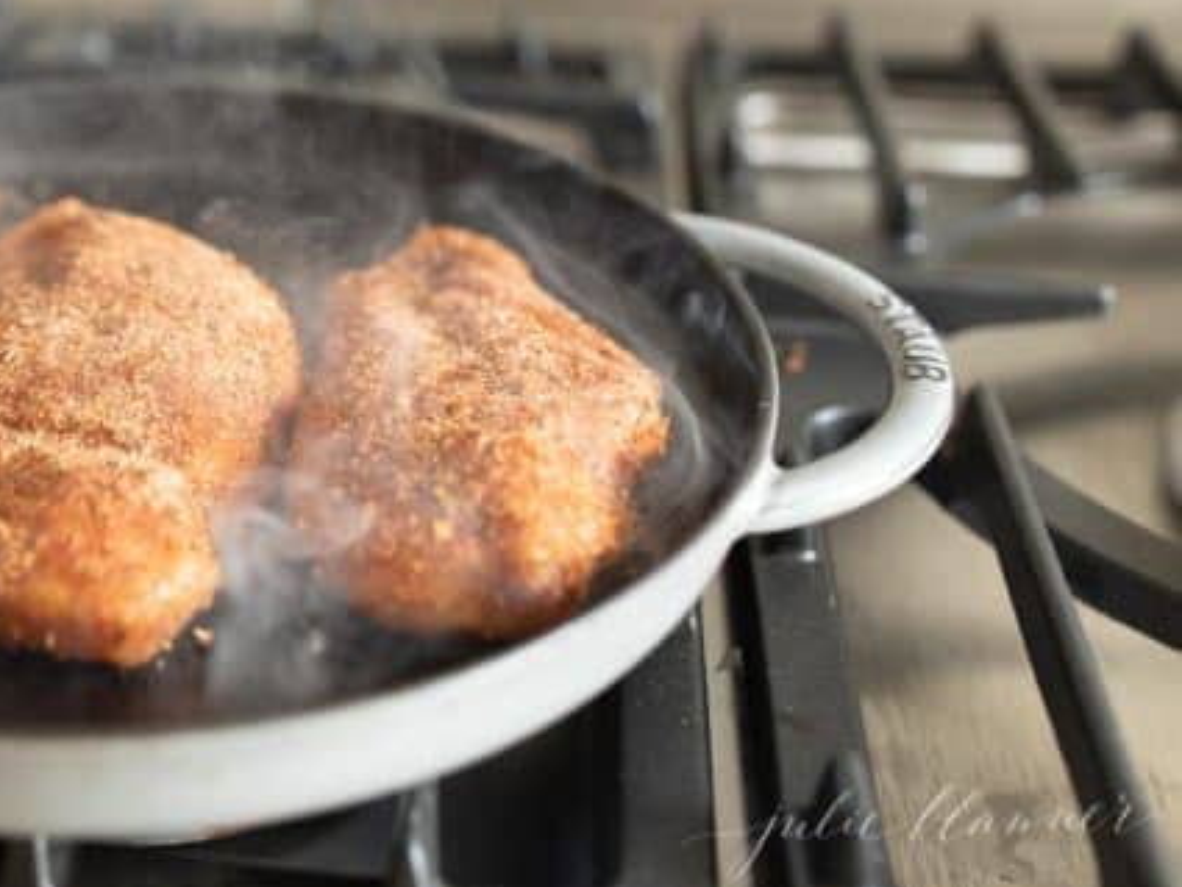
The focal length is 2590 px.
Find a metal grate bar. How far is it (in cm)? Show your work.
Location: (877, 134)
Endpoints: (838, 18), (916, 248)
Span in pixels = sqrt((916 - 838)^2 + (248 - 18)^2) = 243 px
True span ≈ 7.6 cm
Depth = focal length * true span / span in pixels = 2590 * 7.6 / 243 = 81.0 cm
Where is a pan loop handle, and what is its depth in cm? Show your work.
Location: (891, 337)
Endpoints: (796, 240), (888, 490)
Span in pixels = sqrt((888 - 796)^2 + (490 - 240)^2) = 266 px
True span ≈ 6.2 cm
Depth = focal length * true span / span in pixels = 2590 * 6.2 / 266 = 60.4 cm
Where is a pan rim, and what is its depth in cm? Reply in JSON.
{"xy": [34, 735], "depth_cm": 51.2}
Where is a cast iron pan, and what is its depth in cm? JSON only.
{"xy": [271, 607], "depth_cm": 60.3}
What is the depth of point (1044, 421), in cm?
72.5
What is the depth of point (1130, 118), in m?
0.870
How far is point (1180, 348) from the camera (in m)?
0.765
